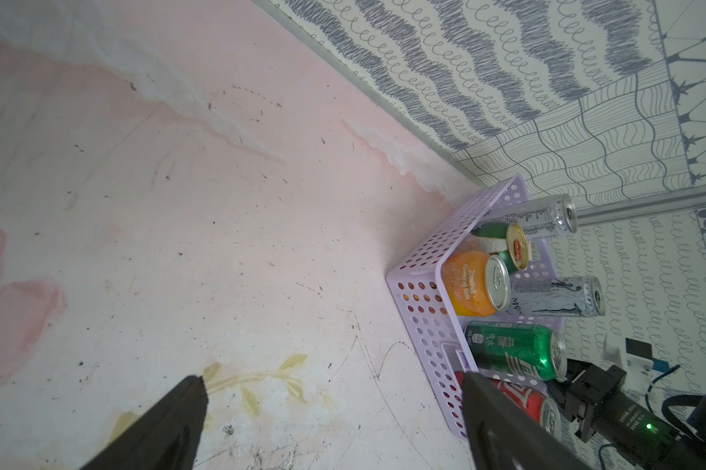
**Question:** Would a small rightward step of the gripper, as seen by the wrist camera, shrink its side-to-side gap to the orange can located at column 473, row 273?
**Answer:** Yes

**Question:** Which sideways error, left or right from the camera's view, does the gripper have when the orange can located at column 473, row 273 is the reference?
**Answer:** Left

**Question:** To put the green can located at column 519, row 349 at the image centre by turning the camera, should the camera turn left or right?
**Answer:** Right

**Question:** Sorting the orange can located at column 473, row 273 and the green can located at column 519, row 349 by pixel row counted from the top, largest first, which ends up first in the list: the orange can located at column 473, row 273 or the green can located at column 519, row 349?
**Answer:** The green can

